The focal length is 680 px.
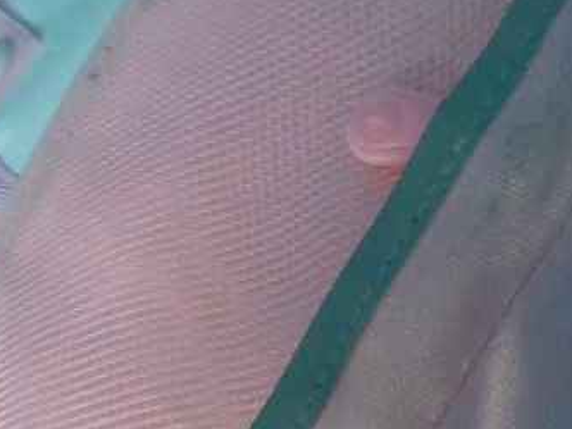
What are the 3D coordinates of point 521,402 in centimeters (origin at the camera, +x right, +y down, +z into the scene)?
(3.0, 2.4, 8.1)

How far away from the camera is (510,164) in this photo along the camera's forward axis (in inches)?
3.69

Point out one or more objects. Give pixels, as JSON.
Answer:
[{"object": "whitish pocket panel", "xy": [543, 371]}]

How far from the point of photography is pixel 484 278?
3.55 inches

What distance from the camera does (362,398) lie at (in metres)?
0.093

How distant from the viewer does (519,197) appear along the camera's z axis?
3.61 inches

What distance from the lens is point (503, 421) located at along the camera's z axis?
0.081 metres

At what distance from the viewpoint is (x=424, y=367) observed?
0.089 meters

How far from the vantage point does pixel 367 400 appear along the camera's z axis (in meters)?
0.092

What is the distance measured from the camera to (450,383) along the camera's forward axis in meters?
0.087
